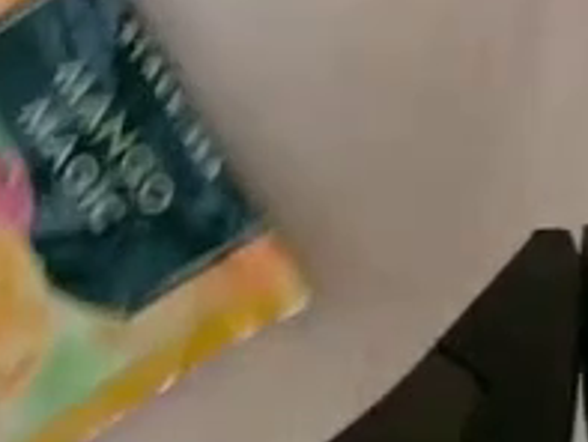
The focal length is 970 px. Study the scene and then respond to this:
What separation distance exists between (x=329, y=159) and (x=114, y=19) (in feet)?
0.11

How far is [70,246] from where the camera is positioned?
5.36 inches

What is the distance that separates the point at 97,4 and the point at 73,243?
0.03 m

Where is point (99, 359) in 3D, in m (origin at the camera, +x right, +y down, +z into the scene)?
(-0.025, 0.018, 0.139)

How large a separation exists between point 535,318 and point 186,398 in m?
0.07

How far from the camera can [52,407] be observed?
0.14m

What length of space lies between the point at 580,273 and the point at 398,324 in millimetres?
51

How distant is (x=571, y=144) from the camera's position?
0.454ft

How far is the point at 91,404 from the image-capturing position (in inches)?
5.52

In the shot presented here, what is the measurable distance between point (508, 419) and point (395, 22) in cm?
8.2

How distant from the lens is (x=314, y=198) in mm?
139

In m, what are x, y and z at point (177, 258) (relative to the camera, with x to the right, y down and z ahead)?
(-0.015, 0.005, 0.137)

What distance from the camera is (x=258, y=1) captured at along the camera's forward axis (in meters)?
0.14

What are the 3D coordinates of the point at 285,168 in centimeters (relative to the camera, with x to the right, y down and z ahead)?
(-0.1, -0.7, 13.9)

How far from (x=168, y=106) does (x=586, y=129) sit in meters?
0.06

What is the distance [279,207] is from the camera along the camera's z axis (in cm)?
13.9

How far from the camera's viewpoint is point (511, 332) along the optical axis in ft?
0.26

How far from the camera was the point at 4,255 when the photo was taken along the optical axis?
136 mm
